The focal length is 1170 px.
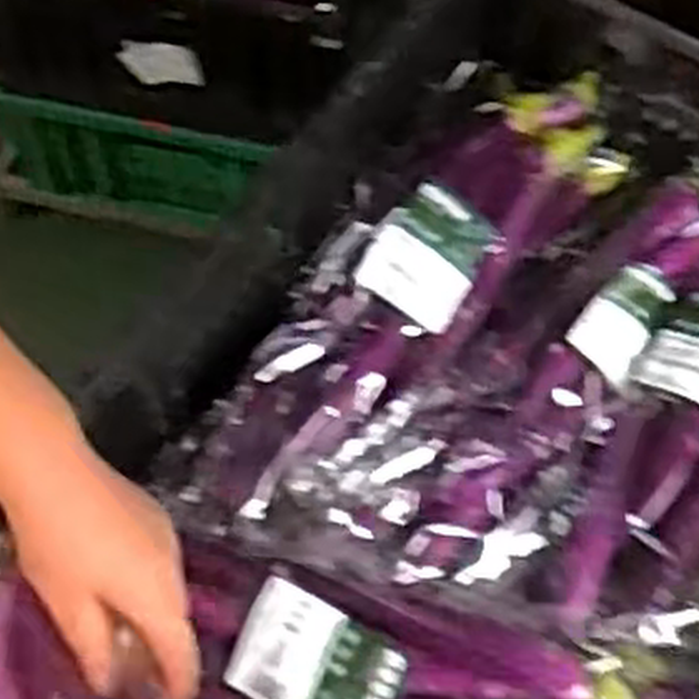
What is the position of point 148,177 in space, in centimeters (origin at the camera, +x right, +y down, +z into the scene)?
(-25.0, -21.5, 144.6)

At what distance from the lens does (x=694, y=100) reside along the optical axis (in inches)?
29.67

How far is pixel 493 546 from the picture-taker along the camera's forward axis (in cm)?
65.3

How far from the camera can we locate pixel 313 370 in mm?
692

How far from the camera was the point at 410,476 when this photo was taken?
25.68 inches

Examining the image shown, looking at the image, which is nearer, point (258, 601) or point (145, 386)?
point (258, 601)

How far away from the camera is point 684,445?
2.151ft

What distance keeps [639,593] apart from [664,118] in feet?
1.087

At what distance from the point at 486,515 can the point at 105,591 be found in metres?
0.213

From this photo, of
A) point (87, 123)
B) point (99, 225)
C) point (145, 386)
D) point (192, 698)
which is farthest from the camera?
point (99, 225)

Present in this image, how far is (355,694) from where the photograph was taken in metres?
0.584

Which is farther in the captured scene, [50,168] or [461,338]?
[50,168]

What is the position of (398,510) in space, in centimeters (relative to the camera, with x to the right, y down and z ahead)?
(2.7, 8.5, 64.4)

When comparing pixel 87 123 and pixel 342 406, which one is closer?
pixel 342 406

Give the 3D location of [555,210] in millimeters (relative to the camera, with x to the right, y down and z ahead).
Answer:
(147, -100, 829)

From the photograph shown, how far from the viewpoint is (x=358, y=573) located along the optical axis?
2.068 feet

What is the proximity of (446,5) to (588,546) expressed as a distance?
357mm

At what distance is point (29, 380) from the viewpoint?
20.81 inches

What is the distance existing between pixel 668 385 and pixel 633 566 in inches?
4.57

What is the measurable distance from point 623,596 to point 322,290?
25.2 cm

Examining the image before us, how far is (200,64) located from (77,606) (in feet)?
2.585

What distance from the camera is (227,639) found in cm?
61.2

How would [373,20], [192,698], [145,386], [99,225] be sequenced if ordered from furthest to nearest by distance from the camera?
[99,225] → [373,20] → [145,386] → [192,698]
